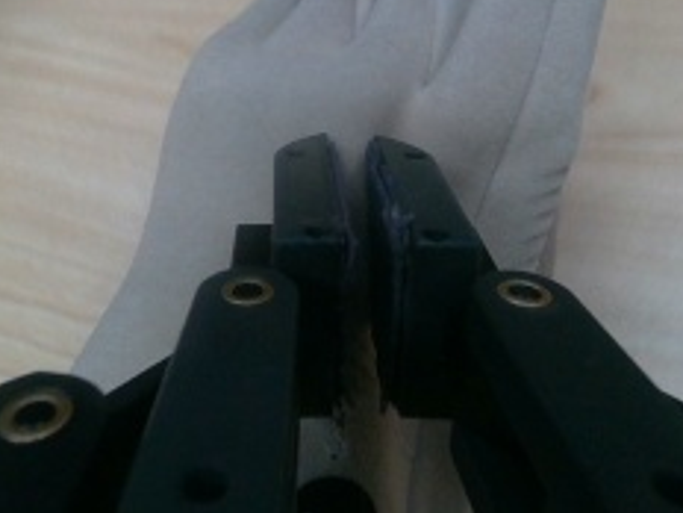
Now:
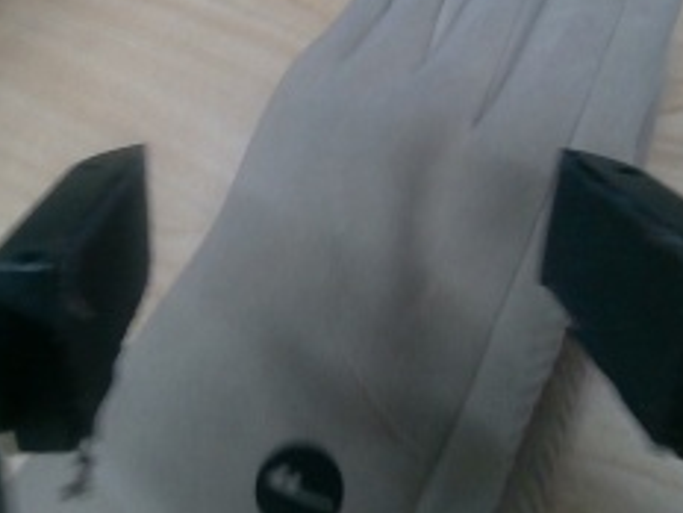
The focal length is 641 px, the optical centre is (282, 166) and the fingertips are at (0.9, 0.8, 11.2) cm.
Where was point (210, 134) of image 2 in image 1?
[131, 207]
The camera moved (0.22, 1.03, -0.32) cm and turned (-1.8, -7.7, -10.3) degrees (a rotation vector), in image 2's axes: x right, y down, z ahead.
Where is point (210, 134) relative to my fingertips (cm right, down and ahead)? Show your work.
In image 1: (131, 207)
Lens distortion: small
Corrected for the turn = (131, 207) rotated by (1.8, 7.7, 10.3) degrees = (216, 167)
Shift in y = 167 - 134 = 33 px
Pixels from centre = 167 - 166 = 1 px
Depth = (focal length * move down - pixels from centre * move ahead) / shift = (641 * 1.03 - 1 * (-0.32)) / 33 = (660.23 - (-0.32)) / 33 = 660.55 / 33 = 20.0 cm
Right of the camera = (x - centre x) * depth / focal length = (210 - 282) * 20.0 / 641 = -2.2 cm
Down from the camera = (y - centre y) * depth / focal length = (134 - 166) * 20.0 / 641 = -1.0 cm
Offset = (right, down, depth) - fingertips = (-2.2, -1.0, 20.0) - (0.9, 0.8, 11.2) = (-3.1, -1.8, 8.8) cm
Between the fingers? no
